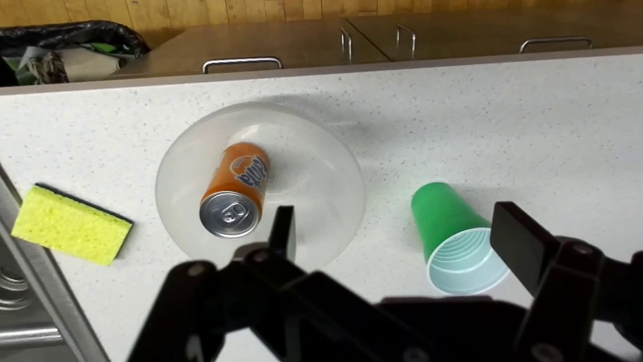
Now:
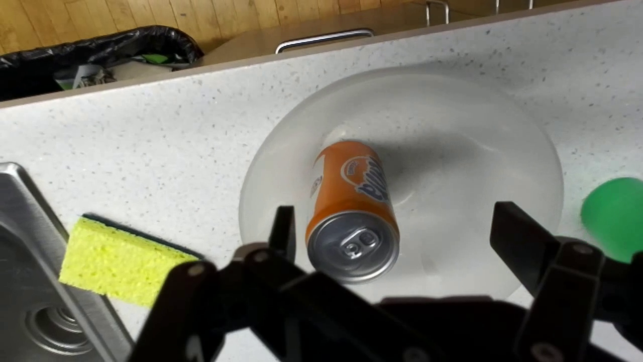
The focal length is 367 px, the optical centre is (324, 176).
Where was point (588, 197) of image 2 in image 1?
[415, 194]
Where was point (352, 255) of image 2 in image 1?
[229, 220]
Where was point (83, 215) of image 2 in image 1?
[36, 184]
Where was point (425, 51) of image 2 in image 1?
[298, 87]
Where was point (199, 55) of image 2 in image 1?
[145, 51]
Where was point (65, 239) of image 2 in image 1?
[18, 202]
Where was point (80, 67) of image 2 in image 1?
[29, 48]
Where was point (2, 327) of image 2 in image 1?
out of view
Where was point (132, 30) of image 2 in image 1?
[83, 22]
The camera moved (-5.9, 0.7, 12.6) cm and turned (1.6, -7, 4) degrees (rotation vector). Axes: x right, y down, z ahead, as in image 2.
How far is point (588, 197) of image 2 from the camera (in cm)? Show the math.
In image 1: (415, 194)
Lens distortion: small
Corrected for the turn = (415, 194) rotated by (-1.6, 7, -4) degrees = (466, 197)
Disparity in x = 466 − 588 = -122 px
Pixels from centre = 466 − 324 = 142 px
Depth = (focal length × move right − pixels from centre × move ahead) / disparity = (367 × (-5.9) − 142 × 12.6) / (-122) = (-2165.3 − 1789.2) / (-122) = -3954.5 / (-122) = 32.4 cm
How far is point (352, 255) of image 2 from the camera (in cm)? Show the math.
In image 1: (229, 220)
Lens distortion: small
Corrected for the turn = (229, 220) rotated by (-1.6, 7, -4) degrees = (279, 234)
Disparity in x = 279 − 352 = -73 px
Pixels from centre = 279 − 324 = -45 px
Depth = (focal length × move right − pixels from centre × move ahead) / disparity = (367 × (-5.9) − (-45) × 12.6) / (-73) = (-2165.3 − (-567)) / (-73) = -1598.3 / (-73) = 21.9 cm
